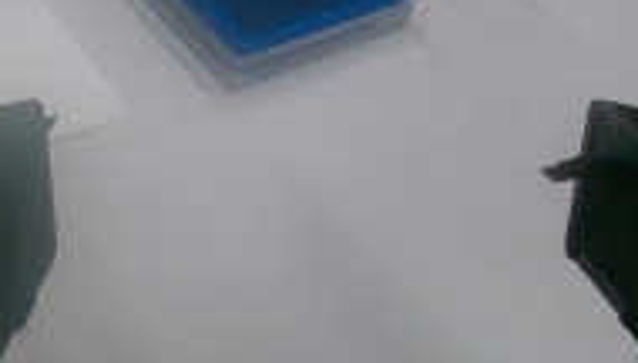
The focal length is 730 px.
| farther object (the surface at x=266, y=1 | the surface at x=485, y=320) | the surface at x=266, y=1 |
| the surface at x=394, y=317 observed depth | 196 millimetres |
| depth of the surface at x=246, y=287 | 188 millimetres |
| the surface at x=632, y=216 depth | 91 millimetres |
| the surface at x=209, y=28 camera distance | 229 millimetres |
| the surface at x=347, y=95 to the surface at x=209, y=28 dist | 52 millimetres |
